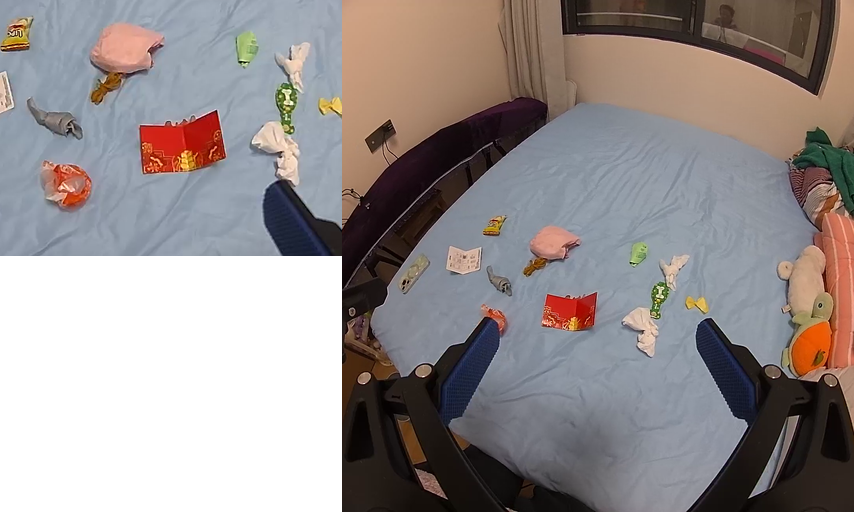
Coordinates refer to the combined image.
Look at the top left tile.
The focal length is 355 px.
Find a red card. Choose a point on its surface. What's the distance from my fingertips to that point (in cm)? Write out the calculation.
Where the fingertips would meet: at (118, 181), depth: about 13.1 cm
Red card: at (183, 143), depth: about 63.0 cm
Forward = object depth - fingertip depth = 63.0 - 13.1 = 49.9 cm
Right of the fingertips: about 11.6 cm
Down from the fingertips: about 6.3 cm
Distance = sqrt(forward^2 + right^2 + down^2) = sqrt(49.9^2 + 11.6^2 + 6.3^2) = 51.6 cm
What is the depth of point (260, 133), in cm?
61.5
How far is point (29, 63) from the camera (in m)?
0.72
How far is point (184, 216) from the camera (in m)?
0.57
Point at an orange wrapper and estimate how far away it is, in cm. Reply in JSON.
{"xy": [66, 183], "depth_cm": 57.2}
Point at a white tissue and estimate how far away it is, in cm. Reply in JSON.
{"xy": [278, 146], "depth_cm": 59.8}
